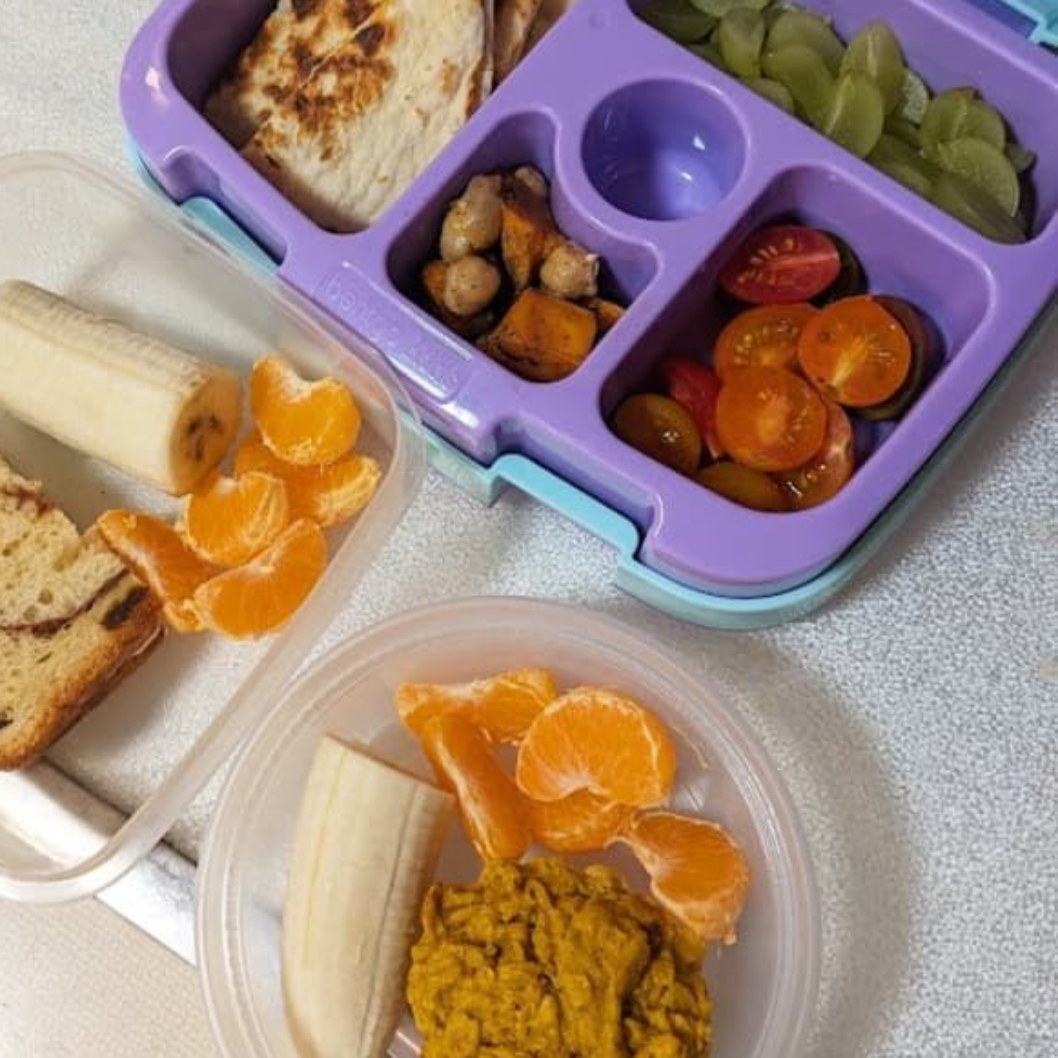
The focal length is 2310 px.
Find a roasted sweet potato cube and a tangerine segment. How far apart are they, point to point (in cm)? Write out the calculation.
Roasted sweet potato cube: at (525, 230), depth ≈ 58.4 cm
Tangerine segment: at (598, 751), depth ≈ 54.9 cm
Gap in the image plane ≈ 12.6 cm
Depth gap = 58.4 - 54.9 = 3.5 cm
Distance = √(gap in the image plane² + depth gap²) = √(12.6² + 3.5²) = 13.1 cm
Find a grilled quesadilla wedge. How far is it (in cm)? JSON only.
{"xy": [390, 81], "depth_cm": 60.0}
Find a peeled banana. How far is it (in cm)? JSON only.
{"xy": [356, 909], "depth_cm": 54.3}
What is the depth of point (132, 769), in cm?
59.2
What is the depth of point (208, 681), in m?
0.596
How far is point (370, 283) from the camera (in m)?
0.568
